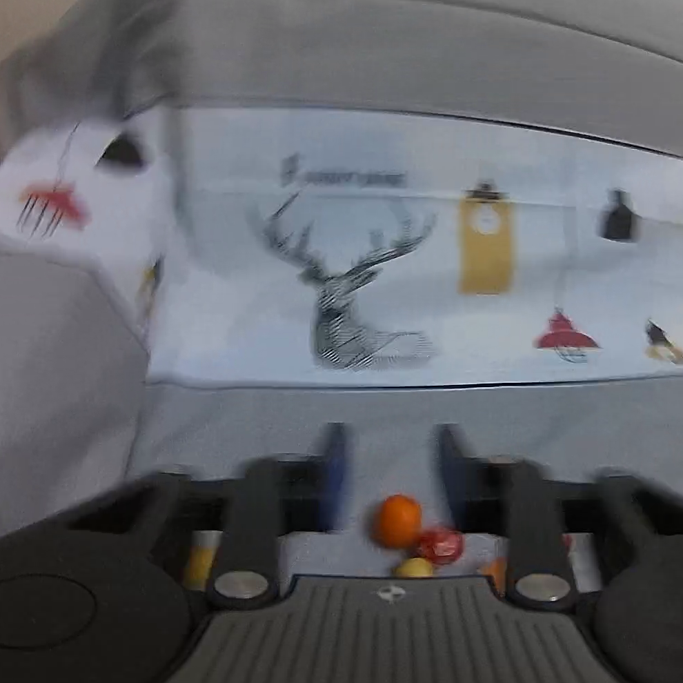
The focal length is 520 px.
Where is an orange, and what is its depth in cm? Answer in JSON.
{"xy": [397, 524], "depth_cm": 32.3}
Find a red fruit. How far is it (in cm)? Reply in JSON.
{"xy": [439, 543], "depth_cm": 31.6}
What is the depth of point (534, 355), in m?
0.544
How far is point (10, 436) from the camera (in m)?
0.221
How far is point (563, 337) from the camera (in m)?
0.570
